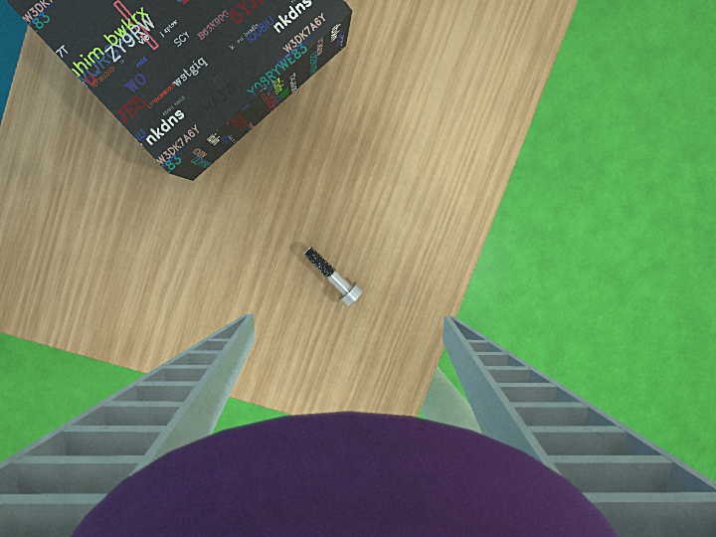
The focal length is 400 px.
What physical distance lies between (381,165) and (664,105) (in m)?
1.320

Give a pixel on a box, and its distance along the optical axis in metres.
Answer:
[190, 64], 0.359 metres

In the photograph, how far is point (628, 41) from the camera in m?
1.235

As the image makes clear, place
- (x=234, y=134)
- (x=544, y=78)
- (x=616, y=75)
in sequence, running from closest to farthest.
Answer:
(x=234, y=134) < (x=544, y=78) < (x=616, y=75)

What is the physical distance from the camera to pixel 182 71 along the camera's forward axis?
0.359 metres

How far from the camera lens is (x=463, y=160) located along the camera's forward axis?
1.559 ft

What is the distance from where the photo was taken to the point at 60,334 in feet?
1.474

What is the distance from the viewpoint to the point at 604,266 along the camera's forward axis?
4.332 ft

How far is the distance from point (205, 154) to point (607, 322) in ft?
4.636

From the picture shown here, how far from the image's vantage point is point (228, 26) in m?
0.358

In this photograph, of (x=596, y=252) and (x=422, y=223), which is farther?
(x=596, y=252)

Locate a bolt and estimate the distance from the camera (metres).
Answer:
(335, 278), 0.453 metres

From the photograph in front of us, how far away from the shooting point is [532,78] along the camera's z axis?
472 mm

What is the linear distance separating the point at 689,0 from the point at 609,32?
0.285 m

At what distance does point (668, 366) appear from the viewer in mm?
1395

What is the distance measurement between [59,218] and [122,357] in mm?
170

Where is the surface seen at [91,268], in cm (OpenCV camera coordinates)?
(-29.9, -0.1, 44.4)

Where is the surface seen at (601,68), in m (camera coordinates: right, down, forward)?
(0.761, -0.627, 1.236)

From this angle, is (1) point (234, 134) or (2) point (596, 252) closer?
(1) point (234, 134)
